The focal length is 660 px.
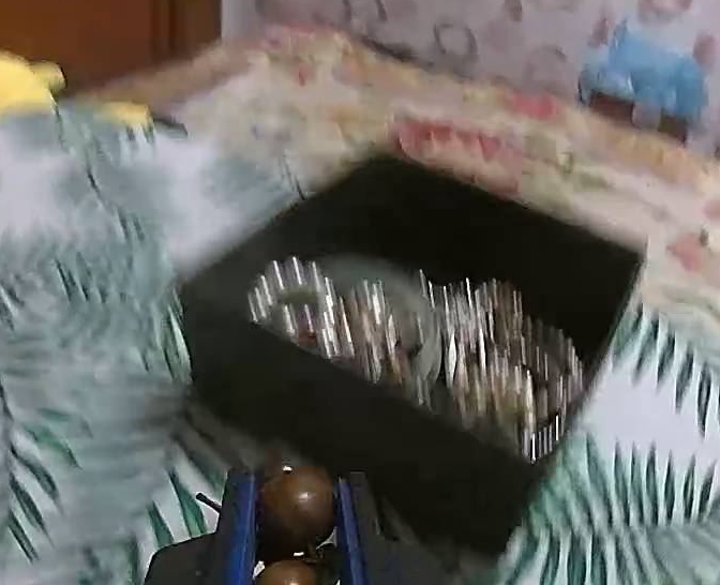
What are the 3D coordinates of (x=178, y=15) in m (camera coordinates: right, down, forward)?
(-0.396, -0.632, 1.361)

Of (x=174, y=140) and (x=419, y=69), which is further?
(x=419, y=69)

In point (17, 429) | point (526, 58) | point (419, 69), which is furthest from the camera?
point (526, 58)

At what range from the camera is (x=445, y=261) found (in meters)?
0.294

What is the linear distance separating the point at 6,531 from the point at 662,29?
206.7cm

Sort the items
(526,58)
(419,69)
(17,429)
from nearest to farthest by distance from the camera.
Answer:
(17,429) → (419,69) → (526,58)

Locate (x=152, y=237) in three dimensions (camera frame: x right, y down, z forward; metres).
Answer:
(-0.103, -0.028, 0.319)

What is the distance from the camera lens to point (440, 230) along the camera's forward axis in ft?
0.951

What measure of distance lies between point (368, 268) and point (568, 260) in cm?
8.3

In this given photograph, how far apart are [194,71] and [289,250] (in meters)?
1.077

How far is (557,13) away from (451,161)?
1092 mm

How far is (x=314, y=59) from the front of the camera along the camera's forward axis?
136.5 cm

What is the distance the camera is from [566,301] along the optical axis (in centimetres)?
26.9

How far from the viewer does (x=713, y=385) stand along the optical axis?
0.271m

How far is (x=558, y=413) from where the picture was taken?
233 millimetres

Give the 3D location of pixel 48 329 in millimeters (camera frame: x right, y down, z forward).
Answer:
(-132, 15, 259)

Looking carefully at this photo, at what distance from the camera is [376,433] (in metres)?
0.189

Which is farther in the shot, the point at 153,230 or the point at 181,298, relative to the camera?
the point at 153,230

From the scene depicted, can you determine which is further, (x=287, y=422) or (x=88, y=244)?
(x=88, y=244)

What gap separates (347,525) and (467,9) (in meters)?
2.114

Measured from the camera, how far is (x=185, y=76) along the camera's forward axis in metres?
1.175

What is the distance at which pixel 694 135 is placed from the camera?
1.819 metres

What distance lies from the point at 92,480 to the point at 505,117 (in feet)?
4.015
